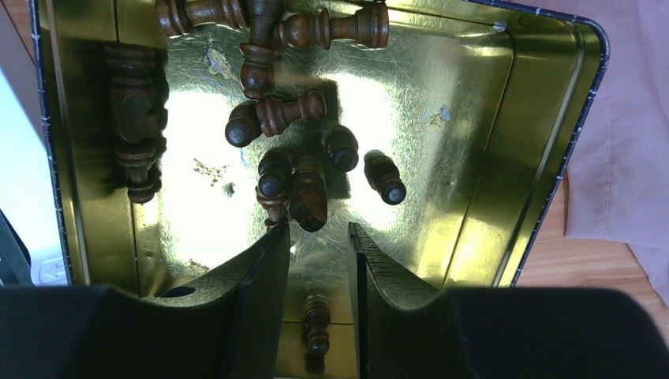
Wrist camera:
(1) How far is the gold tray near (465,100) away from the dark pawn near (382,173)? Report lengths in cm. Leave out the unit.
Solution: 5.3
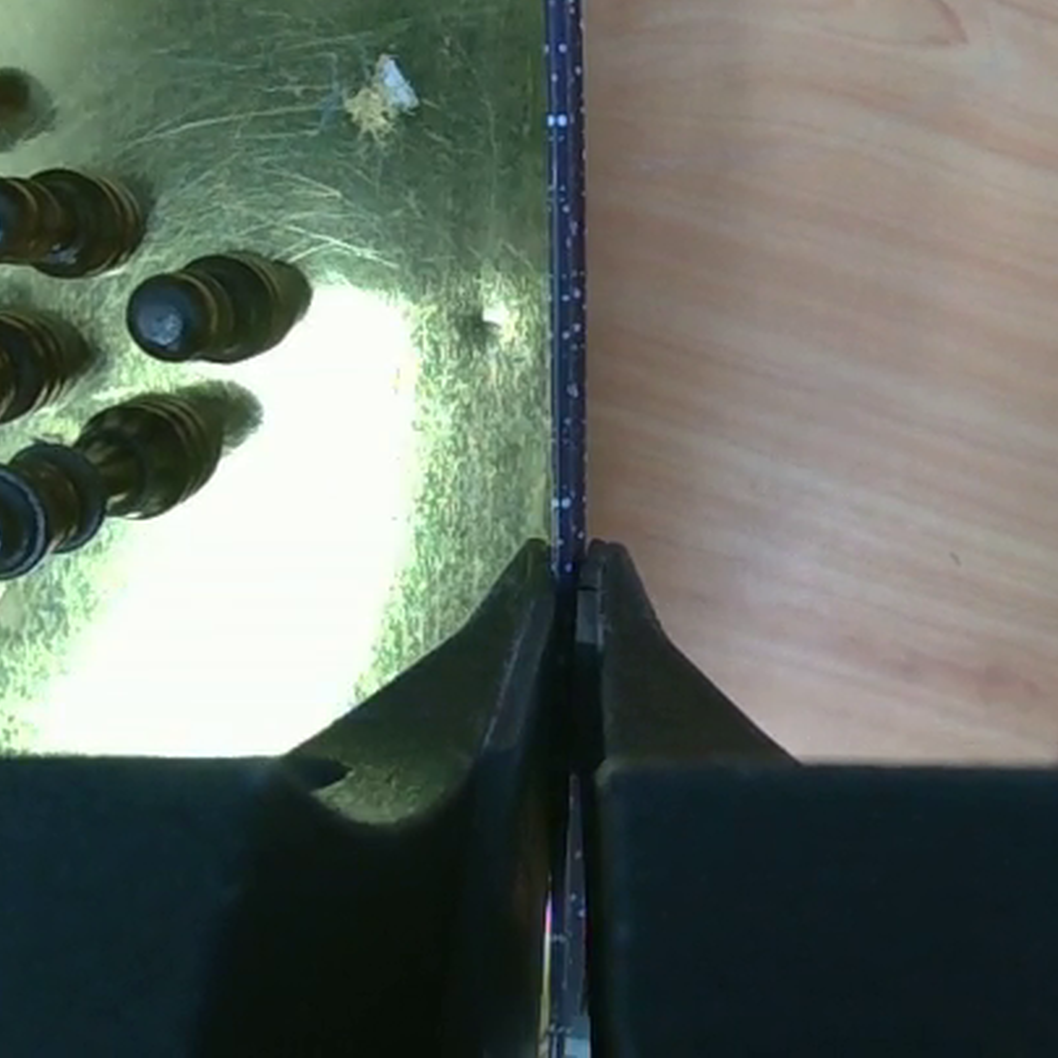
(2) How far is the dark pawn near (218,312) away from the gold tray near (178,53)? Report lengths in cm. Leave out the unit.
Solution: 4.1
